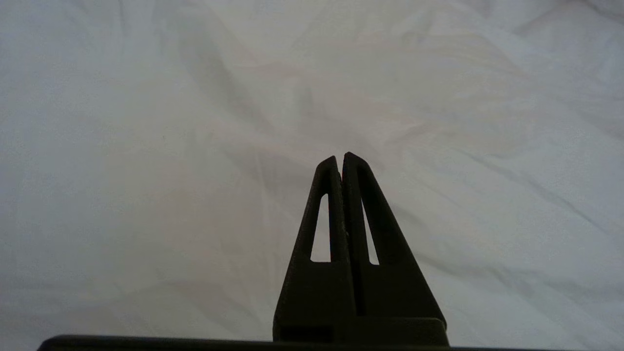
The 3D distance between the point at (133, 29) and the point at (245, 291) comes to 0.23 meters.
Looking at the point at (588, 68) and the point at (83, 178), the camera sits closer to the point at (83, 178).
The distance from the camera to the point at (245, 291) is 0.19 meters.
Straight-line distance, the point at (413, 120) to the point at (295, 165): 0.10 meters.
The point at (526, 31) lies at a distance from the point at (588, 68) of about 0.08 meters.
